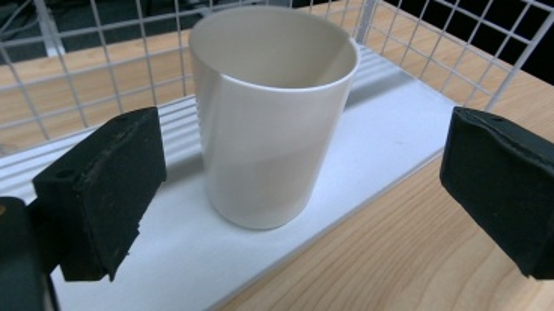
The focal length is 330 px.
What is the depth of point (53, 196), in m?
0.061
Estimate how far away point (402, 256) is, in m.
0.204
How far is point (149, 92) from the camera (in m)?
0.289
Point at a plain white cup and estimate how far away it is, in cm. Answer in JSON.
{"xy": [274, 114], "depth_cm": 12.1}
